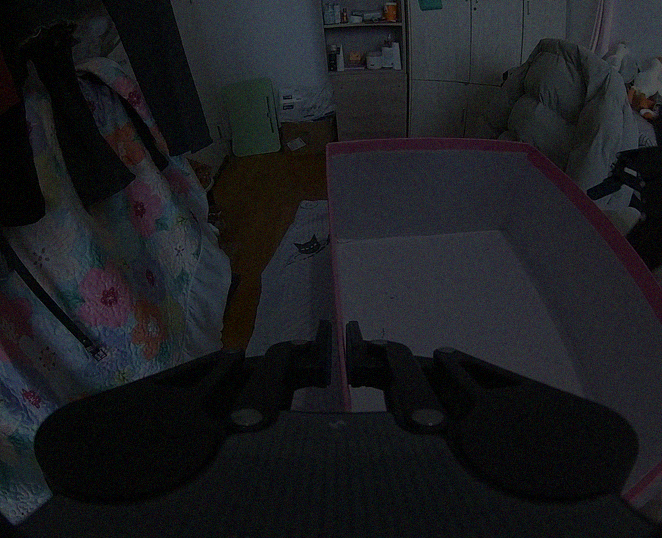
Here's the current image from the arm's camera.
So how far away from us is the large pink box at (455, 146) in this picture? 249 millimeters
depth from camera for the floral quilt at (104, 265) 514 millimeters
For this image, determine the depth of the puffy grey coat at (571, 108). 645 millimeters
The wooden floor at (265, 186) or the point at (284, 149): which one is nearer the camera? The wooden floor at (265, 186)
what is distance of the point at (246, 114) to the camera 2013 millimeters
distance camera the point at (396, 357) 89 millimeters
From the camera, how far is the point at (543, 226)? 241 millimeters
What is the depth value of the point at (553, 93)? 683 millimeters
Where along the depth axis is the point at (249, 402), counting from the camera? 64 millimeters
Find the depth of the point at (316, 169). 1935 millimeters
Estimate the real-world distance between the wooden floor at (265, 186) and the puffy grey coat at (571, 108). 1643 millimeters
